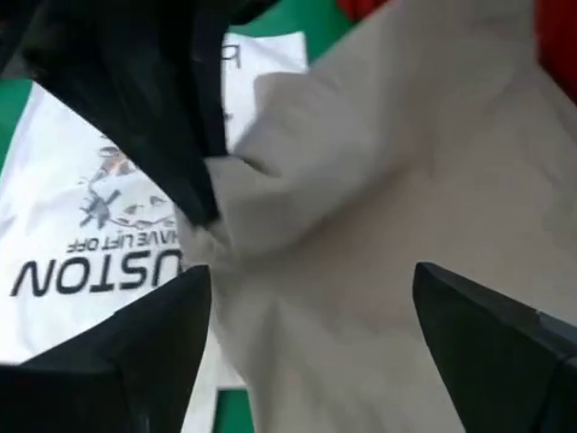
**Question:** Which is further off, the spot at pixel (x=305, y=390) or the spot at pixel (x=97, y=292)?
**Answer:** The spot at pixel (x=97, y=292)

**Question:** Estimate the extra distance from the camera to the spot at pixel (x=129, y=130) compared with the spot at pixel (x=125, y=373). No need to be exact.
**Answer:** Around 83 millimeters

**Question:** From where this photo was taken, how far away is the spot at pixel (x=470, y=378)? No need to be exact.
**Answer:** Around 86 millimeters

